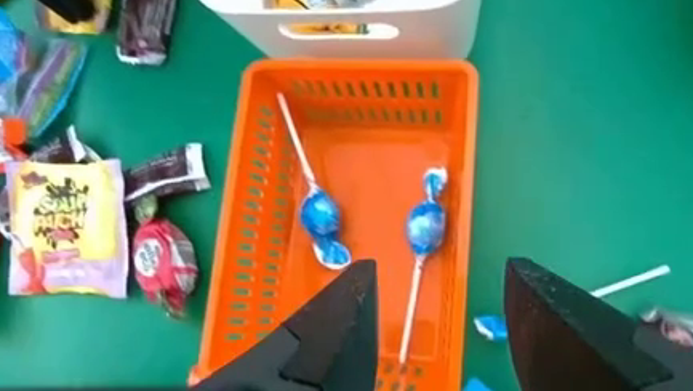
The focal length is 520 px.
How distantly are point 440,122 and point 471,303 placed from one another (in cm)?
9.6

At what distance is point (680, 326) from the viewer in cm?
22.1

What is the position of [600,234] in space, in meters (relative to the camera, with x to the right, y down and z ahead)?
(0.130, 0.020, 0.254)

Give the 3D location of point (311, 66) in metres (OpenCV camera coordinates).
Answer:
(-0.016, -0.061, 0.251)

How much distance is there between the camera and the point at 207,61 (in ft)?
1.100

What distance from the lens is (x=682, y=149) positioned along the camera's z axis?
0.831 ft

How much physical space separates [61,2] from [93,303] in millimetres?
186

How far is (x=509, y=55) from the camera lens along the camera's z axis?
0.288 metres

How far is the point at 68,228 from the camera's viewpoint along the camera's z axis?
30.9cm

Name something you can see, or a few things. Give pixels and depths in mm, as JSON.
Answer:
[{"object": "orange tray", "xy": [349, 213], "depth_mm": 286}]

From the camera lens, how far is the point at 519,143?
0.275 meters

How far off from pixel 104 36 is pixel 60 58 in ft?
0.107

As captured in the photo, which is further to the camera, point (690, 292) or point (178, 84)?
point (178, 84)

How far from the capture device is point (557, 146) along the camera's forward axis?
270mm

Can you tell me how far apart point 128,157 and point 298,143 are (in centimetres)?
12.2

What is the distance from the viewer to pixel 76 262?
1.019 feet

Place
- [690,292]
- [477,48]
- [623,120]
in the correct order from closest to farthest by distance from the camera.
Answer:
[690,292] → [623,120] → [477,48]

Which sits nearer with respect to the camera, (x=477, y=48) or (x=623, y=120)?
(x=623, y=120)
